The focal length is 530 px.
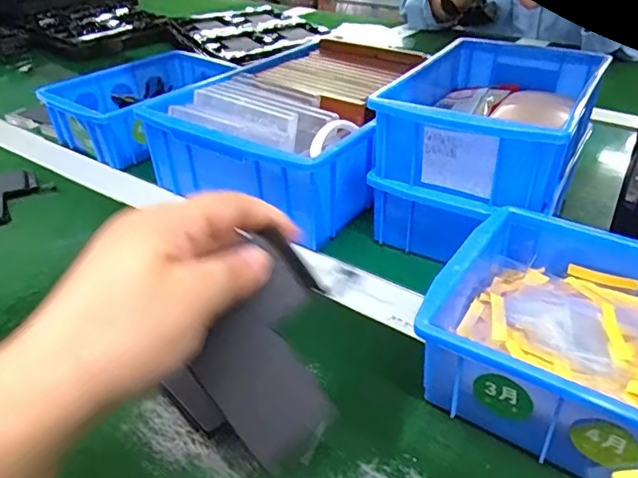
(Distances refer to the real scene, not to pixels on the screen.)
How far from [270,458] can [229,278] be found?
92 millimetres

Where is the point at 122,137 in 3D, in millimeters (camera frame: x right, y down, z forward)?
(-201, -104, 538)

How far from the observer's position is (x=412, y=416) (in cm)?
28.9

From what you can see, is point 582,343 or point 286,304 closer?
point 286,304

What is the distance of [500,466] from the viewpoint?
264 millimetres

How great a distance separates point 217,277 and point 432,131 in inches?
8.18

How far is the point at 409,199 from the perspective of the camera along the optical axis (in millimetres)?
384

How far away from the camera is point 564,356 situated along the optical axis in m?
0.272

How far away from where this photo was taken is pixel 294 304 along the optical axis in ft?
0.815

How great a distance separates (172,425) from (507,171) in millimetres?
254

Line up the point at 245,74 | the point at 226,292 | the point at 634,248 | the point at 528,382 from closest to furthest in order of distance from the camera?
the point at 226,292 < the point at 528,382 < the point at 634,248 < the point at 245,74

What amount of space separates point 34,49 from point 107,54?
14.8cm

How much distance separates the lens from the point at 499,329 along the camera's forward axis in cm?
29.5

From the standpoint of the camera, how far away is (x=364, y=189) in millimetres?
448

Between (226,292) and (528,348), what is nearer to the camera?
(226,292)

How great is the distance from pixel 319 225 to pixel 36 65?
0.917m

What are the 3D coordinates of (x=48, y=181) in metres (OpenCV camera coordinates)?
(-0.275, -0.058, 0.534)

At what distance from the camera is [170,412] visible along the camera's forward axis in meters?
0.296

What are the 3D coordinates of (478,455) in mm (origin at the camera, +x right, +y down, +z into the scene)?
(82, 111, 270)

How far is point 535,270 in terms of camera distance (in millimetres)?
340

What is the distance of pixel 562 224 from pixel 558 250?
19 mm

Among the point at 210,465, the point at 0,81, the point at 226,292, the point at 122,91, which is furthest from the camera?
the point at 0,81
